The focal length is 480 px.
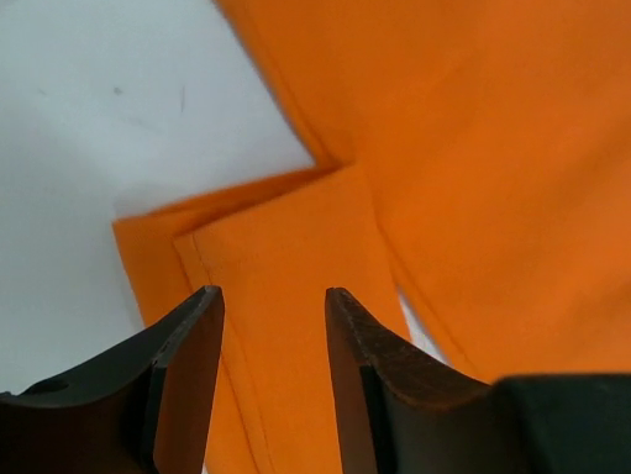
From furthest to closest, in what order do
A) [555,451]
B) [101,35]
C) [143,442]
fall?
[101,35]
[143,442]
[555,451]

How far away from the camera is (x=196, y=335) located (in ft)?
0.361

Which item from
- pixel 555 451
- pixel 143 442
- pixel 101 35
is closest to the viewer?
pixel 555 451

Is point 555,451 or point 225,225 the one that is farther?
point 225,225

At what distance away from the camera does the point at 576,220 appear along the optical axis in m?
0.250

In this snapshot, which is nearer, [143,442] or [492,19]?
[143,442]

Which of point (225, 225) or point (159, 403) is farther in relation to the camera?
point (225, 225)

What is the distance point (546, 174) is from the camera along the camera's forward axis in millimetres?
247

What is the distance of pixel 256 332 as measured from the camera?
23.8 centimetres

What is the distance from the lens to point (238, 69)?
0.758 feet

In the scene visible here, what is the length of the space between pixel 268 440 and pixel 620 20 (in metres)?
0.274

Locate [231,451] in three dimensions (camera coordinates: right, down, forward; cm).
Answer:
(-4.3, 10.9, 24.2)

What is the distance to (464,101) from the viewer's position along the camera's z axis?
24.1 cm

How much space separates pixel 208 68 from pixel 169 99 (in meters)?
0.024

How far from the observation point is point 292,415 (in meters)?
0.244

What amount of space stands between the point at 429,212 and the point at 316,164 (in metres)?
0.061

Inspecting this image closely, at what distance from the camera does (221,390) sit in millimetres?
239

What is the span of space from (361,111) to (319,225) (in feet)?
0.194

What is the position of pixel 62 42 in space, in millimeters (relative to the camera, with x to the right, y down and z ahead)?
(-119, -91, 220)

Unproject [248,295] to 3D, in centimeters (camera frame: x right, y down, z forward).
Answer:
(-3.3, 2.9, 23.5)

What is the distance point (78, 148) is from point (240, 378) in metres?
0.137

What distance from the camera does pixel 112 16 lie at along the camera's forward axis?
0.222m

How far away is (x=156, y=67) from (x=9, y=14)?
71 mm
